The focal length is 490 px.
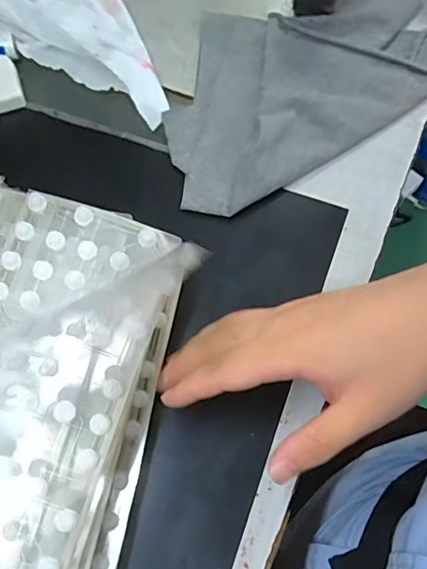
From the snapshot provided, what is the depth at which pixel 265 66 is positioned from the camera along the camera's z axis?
0.409 m

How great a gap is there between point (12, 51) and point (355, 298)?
0.323 m

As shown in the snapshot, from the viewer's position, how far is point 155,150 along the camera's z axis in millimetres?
386

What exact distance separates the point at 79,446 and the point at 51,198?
0.144 meters

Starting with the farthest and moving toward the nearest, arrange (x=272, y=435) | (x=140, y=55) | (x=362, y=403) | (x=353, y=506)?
1. (x=140, y=55)
2. (x=353, y=506)
3. (x=272, y=435)
4. (x=362, y=403)

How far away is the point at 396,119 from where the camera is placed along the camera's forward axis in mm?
403

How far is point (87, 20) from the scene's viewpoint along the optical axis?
1.394 feet

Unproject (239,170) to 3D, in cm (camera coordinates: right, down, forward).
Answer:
(1.6, -7.2, 36.7)

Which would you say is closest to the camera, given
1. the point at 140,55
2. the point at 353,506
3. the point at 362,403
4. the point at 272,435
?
the point at 362,403

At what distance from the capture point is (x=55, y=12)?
1.387 ft

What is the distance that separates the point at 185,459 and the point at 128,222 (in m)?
0.145

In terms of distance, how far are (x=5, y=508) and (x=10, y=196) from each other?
177mm

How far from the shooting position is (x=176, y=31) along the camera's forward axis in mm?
438

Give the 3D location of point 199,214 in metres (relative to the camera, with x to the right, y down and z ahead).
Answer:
(-0.011, -0.044, 0.364)

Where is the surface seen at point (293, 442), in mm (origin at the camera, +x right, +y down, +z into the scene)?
(41, 82, 240)

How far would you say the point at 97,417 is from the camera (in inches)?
9.38

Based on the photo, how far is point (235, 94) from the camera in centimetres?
40.0

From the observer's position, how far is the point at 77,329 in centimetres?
26.2

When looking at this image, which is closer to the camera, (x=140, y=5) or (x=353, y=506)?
(x=353, y=506)

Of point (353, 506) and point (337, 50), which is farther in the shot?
point (337, 50)

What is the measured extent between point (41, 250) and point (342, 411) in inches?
7.24

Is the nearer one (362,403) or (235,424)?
(362,403)

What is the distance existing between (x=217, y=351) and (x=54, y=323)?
0.090 m
